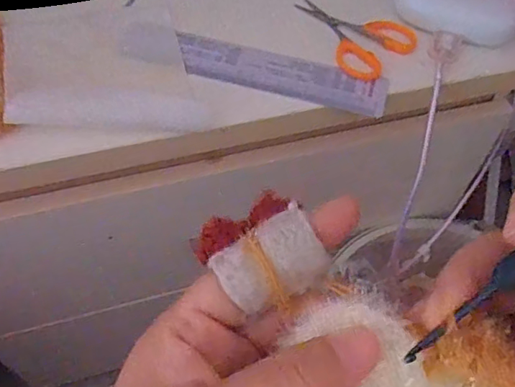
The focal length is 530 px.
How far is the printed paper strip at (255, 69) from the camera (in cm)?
38.4
